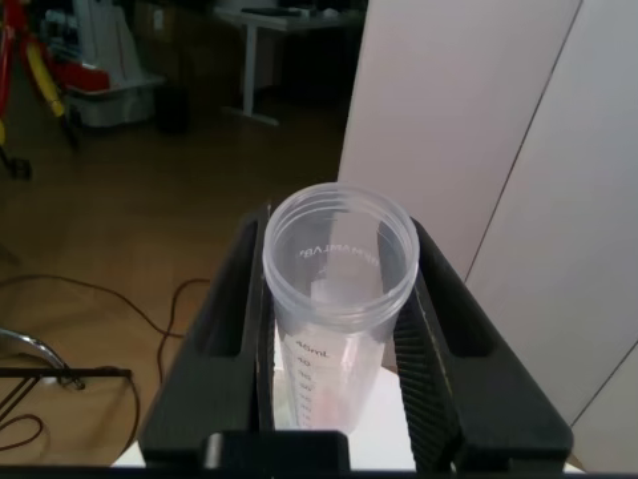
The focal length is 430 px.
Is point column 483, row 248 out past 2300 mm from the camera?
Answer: No
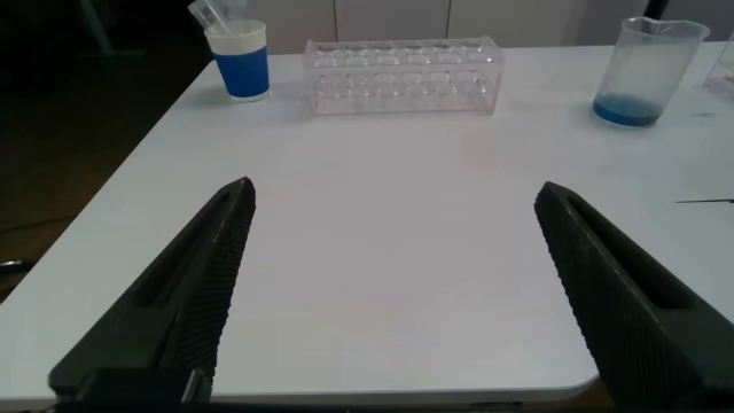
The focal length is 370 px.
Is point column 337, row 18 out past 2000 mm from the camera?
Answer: No
